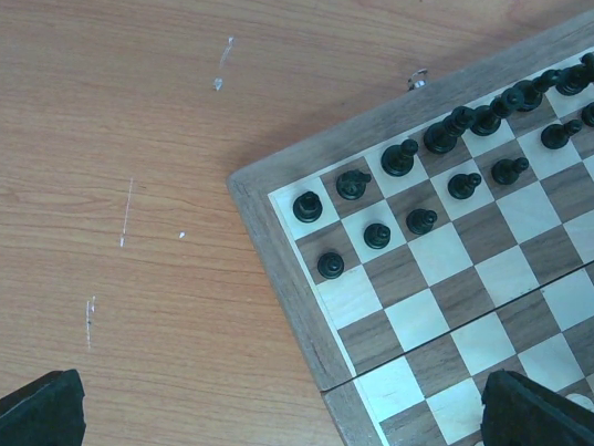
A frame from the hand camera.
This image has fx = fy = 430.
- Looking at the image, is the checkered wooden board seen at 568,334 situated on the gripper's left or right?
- Right.
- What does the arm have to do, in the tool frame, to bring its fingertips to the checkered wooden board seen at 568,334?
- 0.171 m to the right / 0.087 m down / 0.139 m forward.
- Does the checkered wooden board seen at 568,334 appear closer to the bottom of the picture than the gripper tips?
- No.
